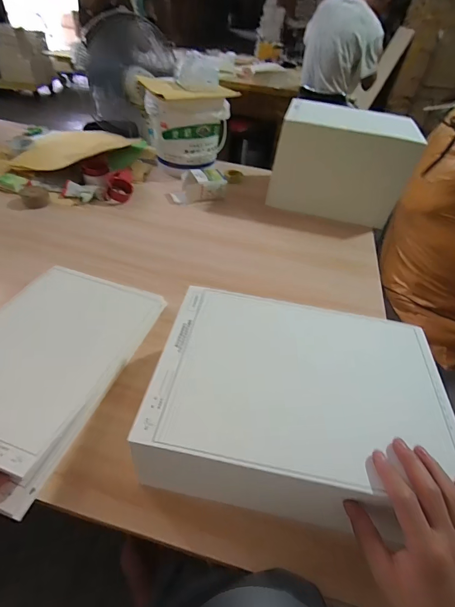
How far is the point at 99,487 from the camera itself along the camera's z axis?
426mm

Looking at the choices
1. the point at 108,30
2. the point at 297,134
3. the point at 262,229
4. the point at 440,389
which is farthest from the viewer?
the point at 108,30

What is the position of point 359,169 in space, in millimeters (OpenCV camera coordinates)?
(357, -362, 860)

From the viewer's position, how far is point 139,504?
42.4 cm

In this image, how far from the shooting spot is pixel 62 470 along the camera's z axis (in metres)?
0.43

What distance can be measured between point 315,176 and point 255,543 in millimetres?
869

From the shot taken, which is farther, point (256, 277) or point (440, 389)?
point (256, 277)

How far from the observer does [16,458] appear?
0.40 meters

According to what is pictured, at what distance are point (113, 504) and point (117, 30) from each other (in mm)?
2377

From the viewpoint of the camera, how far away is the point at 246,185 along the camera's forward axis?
1.08m

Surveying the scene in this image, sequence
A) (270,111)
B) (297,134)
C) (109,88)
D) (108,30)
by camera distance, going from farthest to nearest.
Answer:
(270,111)
(109,88)
(108,30)
(297,134)

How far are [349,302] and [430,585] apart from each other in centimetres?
52.4

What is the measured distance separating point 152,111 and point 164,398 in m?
0.98

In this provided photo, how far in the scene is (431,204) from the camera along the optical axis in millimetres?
1489

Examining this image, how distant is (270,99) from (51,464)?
249.5 cm

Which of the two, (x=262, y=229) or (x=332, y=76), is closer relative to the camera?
(x=262, y=229)

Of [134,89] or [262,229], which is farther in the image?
[134,89]

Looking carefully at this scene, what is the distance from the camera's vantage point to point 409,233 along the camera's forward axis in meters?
1.67

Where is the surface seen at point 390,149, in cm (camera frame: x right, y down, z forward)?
(41.3, -39.1, 80.7)

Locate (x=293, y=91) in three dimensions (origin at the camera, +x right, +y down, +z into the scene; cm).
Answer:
(51.0, -163.2, 244.8)

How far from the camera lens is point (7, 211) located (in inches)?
34.56

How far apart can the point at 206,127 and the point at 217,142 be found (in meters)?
0.09

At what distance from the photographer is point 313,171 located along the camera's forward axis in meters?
0.91
